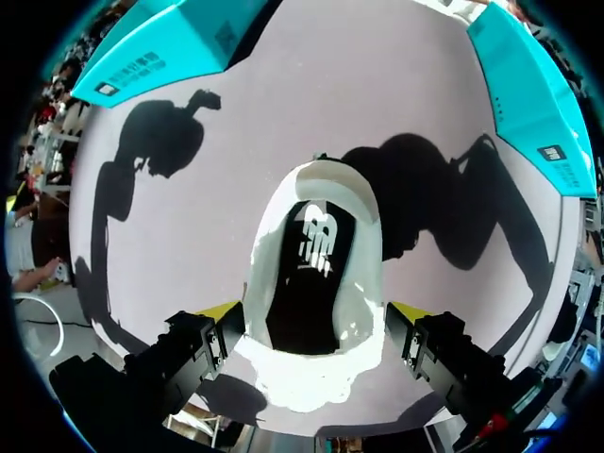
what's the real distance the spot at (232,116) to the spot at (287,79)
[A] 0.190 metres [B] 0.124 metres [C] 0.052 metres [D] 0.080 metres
D

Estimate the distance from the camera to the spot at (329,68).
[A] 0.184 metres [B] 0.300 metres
A

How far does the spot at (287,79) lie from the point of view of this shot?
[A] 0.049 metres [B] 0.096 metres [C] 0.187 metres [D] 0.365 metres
C

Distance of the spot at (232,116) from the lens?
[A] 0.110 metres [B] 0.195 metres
B

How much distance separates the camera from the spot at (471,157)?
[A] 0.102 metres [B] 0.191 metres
B

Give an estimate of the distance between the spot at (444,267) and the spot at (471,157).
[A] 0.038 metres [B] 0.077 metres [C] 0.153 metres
C

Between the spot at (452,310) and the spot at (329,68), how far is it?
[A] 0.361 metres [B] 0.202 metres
A

